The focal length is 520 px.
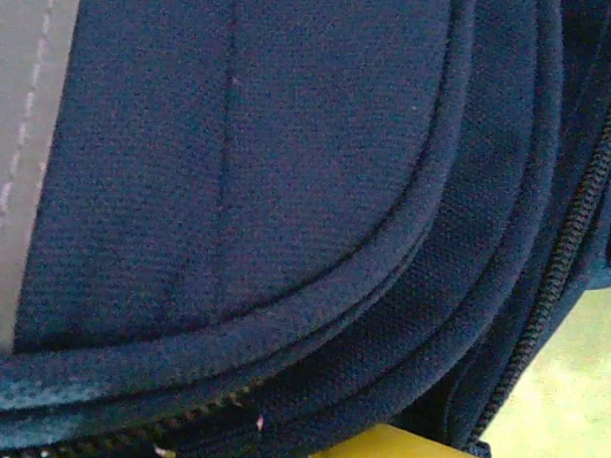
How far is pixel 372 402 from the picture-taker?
7.2 centimetres

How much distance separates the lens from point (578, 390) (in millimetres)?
174

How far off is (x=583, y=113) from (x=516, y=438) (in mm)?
108

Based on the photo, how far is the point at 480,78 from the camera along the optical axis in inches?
3.86

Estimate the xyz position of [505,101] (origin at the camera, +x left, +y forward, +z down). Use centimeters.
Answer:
(-3.7, 9.8, -2.3)

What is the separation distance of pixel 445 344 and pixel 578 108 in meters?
0.06

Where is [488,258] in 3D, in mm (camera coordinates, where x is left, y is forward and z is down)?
(-30, 88, 5)

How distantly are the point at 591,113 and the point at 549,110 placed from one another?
1.2 centimetres

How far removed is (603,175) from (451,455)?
60 millimetres

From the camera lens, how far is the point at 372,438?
0.08 meters

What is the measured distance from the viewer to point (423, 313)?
81 millimetres

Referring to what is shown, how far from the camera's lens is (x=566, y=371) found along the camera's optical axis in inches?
6.85

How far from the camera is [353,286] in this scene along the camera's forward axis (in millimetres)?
71

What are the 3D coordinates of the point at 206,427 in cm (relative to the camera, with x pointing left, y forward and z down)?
(1.3, 6.6, 2.5)

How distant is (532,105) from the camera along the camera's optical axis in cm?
10.0

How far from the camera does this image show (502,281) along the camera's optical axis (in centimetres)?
8.6

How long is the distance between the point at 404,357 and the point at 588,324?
0.13m
